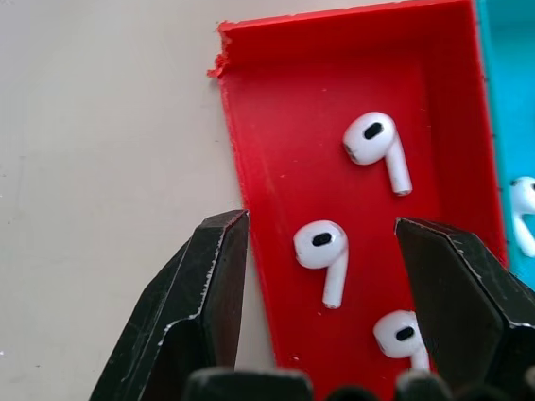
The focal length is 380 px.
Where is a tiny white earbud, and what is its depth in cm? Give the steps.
Pixel: (371, 139)
Endpoints: (358, 163), (402, 148)
Size in the image = √((402 − 358)² + (163 − 148)²) = 46 px
Actual size ≈ 1.6 cm
Depth = focal length × actual size / size in the image = 380 × 1.6 / 46 = 13.2 cm
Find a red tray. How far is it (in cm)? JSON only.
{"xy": [299, 76], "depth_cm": 12.5}
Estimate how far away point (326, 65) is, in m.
0.126
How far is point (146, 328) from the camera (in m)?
0.061
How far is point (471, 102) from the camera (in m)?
0.111
